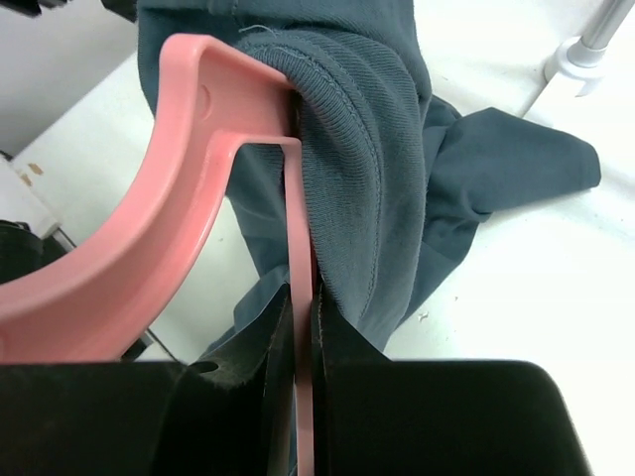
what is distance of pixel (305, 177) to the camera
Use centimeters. About 10.8 cm from the camera.
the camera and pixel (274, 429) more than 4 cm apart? yes
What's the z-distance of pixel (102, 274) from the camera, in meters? The depth is 0.067 m.
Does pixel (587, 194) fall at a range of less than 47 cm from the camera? yes
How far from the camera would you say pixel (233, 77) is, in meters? About 0.080 m from the camera.
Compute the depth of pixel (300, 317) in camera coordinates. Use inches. Depth: 4.4 in.
